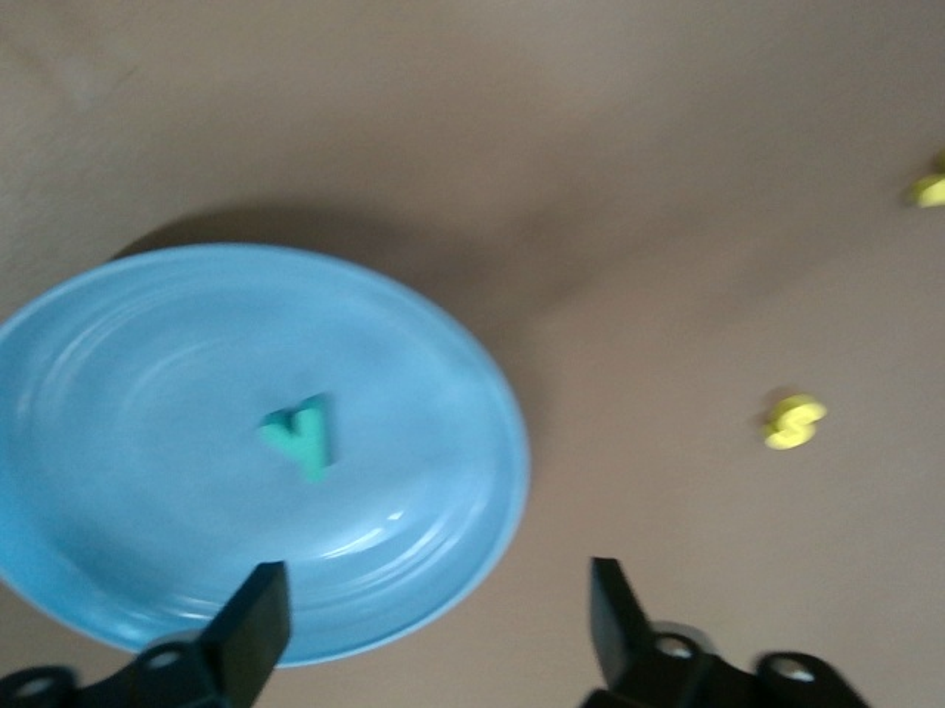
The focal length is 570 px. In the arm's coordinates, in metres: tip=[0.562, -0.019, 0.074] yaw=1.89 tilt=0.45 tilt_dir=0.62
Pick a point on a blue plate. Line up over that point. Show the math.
Blue plate: at (473, 443)
Spot straight below the gripper: (422, 425)
Offset right in the picture ≈ 0.019 m
Offset up in the picture ≈ -0.009 m
Picture right, in the arm's axes = (cos(yaw), sin(yaw)) = (cos(1.89), sin(1.89)) = (-0.314, 0.949)
Picture up, in the arm's axes = (-sin(yaw), cos(yaw)) = (-0.949, -0.314)
Move = offset right × picture right + offset up × picture up = 0.019 × (-0.314, 0.949) + (-0.009) × (-0.949, -0.314) = (0.003, 0.021) m
Goal = tip + move = (0.562, -0.019) + (0.003, 0.021) = (0.565, 0.002) m
Length of the move = √(0.003² + 0.021²) = 0.021 m
Already lined up (within 0.02 m)? 0.021 ≥ 0.02, so no
